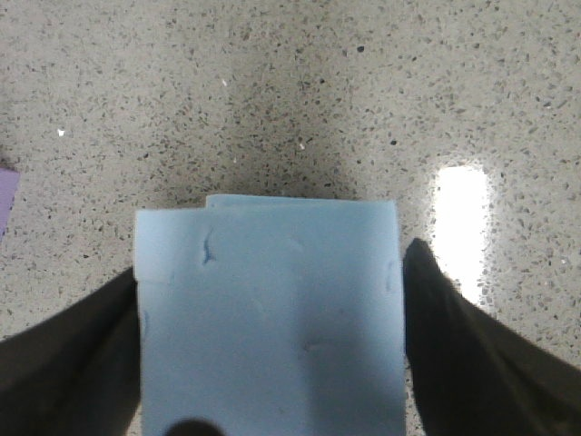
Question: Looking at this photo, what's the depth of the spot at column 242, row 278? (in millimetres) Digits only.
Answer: 93

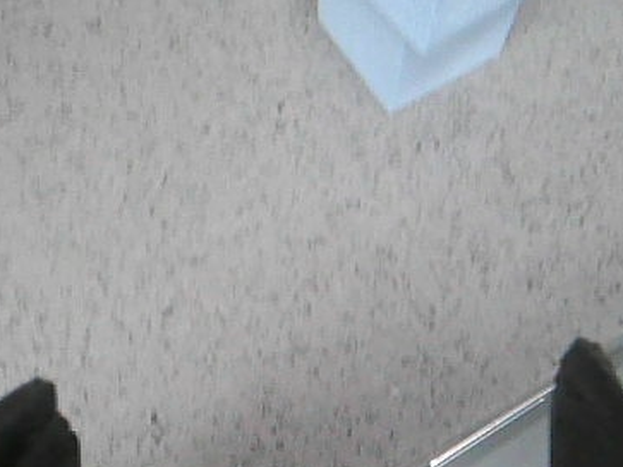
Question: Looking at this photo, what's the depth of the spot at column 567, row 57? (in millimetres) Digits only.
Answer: 379

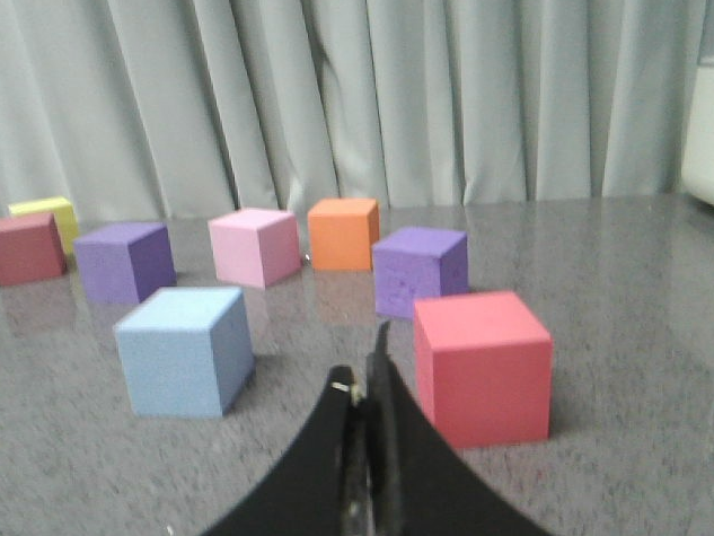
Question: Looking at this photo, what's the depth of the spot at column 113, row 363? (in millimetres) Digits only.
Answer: 414

